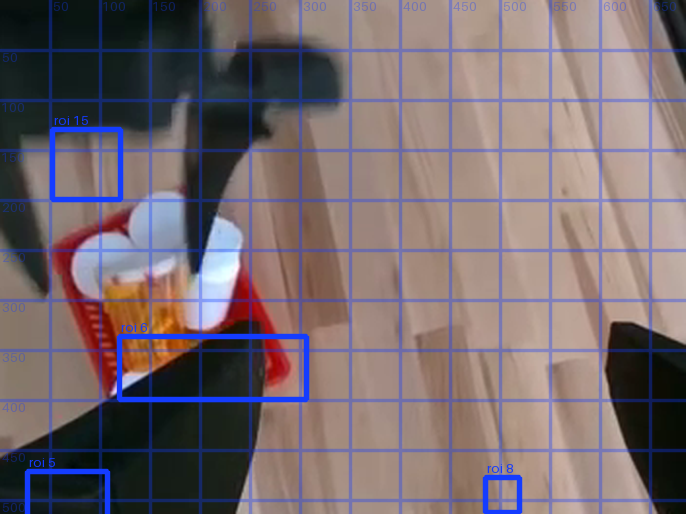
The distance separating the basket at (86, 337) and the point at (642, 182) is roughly 17.1 inches.
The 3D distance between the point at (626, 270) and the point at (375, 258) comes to 7.7 inches.
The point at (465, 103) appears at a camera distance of 20.3 inches.
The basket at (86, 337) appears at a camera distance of 17.4 inches.
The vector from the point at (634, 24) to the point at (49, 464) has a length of 23.1 inches.
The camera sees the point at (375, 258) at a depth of 19.2 inches.
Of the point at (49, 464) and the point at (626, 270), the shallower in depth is the point at (49, 464).
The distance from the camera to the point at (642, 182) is 19.5 inches.
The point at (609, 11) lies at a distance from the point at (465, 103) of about 6.3 inches.
